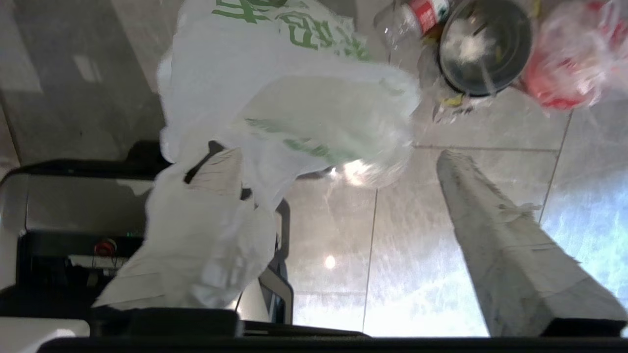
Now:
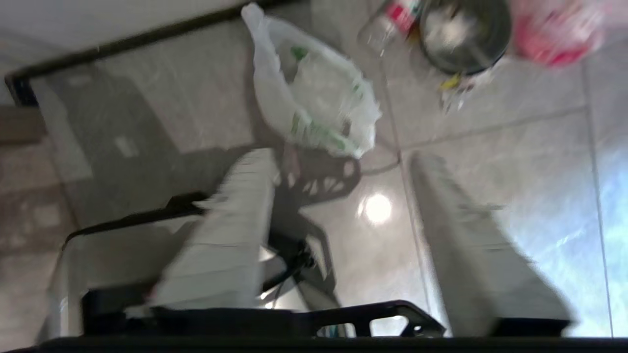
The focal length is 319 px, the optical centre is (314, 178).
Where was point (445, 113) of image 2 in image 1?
[435, 122]
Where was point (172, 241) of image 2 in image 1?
[133, 199]
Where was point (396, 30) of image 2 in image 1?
[417, 27]
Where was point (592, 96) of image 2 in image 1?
[567, 143]
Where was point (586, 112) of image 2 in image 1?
[557, 154]
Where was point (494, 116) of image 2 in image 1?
[478, 138]
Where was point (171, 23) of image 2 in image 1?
out of view
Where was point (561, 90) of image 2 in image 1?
[543, 130]
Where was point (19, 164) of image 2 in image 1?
out of view
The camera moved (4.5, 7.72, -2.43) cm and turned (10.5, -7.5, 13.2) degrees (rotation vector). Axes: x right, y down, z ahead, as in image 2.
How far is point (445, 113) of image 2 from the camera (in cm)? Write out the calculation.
Match in image 1: (435, 122)
Lens distortion: small
Corrected for the turn = (435, 122) rotated by (-10.5, 7.5, -13.2) degrees = (471, 147)
Disparity in y = 147 - 113 = 34 px
Pixels from centre = 147 - 178 = -31 px
Depth = (focal length · move down - pixels from centre · move ahead) / disparity = (319 · 7.72 - (-31) · (-2.43)) / 34 = (2462.68 - 75.33) / 34 = 2387.35 / 34 = 70.2 cm
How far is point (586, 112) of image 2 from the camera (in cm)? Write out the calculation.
Match in image 1: (557, 154)
Lens distortion: small
Corrected for the turn = (557, 154) rotated by (-10.5, 7.5, -13.2) degrees = (619, 147)
Disparity in y = 147 - 112 = 35 px
Pixels from centre = 147 - 178 = -31 px
Depth = (focal length · move down - pixels from centre · move ahead) / disparity = (319 · 7.72 - (-31) · (-2.43)) / 35 = (2462.68 - 75.33) / 35 = 2387.35 / 35 = 68.2 cm
